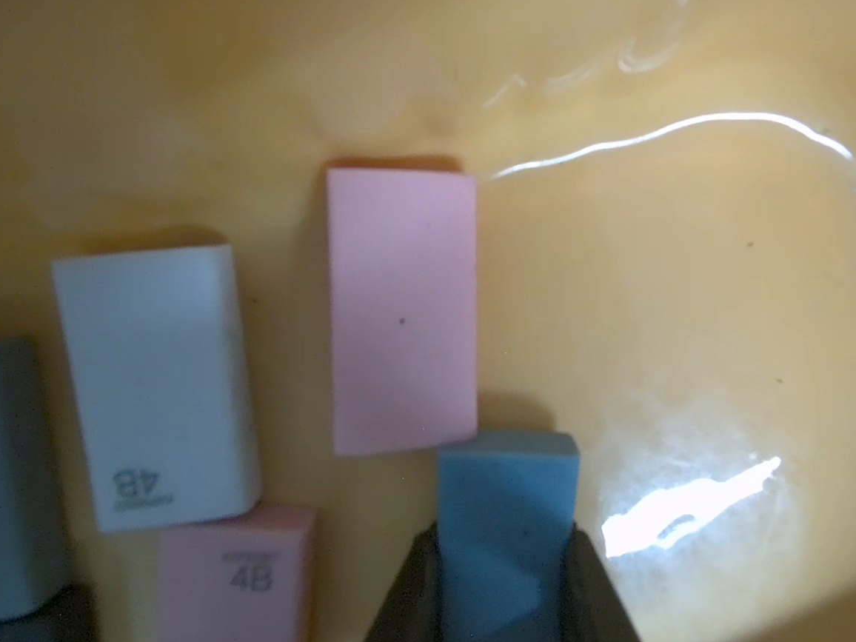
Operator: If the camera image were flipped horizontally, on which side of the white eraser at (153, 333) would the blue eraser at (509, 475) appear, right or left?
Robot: left
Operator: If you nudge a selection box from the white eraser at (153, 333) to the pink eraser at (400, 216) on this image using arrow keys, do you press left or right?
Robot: right
